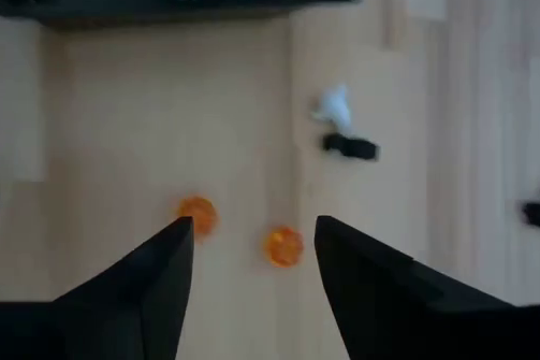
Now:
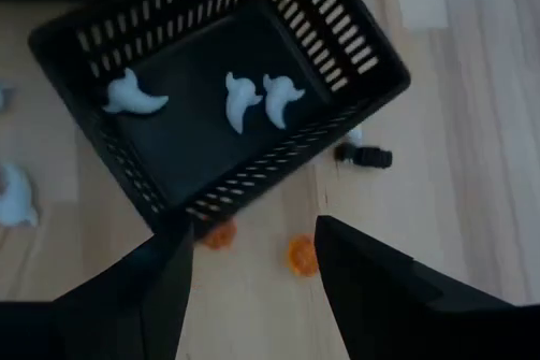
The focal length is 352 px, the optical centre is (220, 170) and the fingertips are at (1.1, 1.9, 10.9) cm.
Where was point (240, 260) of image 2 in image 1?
[217, 250]
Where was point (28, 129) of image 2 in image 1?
out of view
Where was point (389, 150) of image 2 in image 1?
[377, 144]
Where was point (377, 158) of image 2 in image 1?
[365, 151]
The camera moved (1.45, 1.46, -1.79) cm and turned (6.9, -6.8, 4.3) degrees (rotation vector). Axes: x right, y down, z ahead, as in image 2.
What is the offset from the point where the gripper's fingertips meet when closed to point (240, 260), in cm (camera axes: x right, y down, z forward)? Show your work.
Same point in image 1: (217, 250)
Lens distortion: small
With the camera's turn undone = (217, 250) rotated by (-6.9, 6.8, -4.3) degrees = (268, 295)
Parallax in y = 295 - 260 = 35 px
Pixels from centre = 295 - 170 = 125 px
Depth = (focal length × move down - pixels from centre × move ahead) / parallax = (352 × 1.46 - 125 × (-1.79)) / 35 = (513.92 - (-223.75)) / 35 = 737.67 / 35 = 21.1 cm
Right of the camera = (x - centre x) × depth / focal length = (240 - 220) × 21.1 / 352 = 1.2 cm
Down from the camera = (y - centre y) × depth / focal length = (260 - 170) × 21.1 / 352 = 5.4 cm
Offset = (right, down, depth) - fingertips = (1.2, 5.4, 21.1) - (1.1, 1.9, 10.9) = (0.1, 3.5, 10.2) cm
Between the fingers? no
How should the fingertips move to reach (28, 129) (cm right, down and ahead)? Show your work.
Same point in image 1: out of view, so can't triangulate
Estimated depth ≈ 19.3 cm
Right of the camera ≈ -10.7 cm
Down from the camera ≈ -2.3 cm
Offset = (right, down, depth) - fingertips = (-10.7, -2.3, 19.3) - (1.1, 1.9, 10.9) = (-11.8, -4.2, 8.4) cm
Between the fingers? no
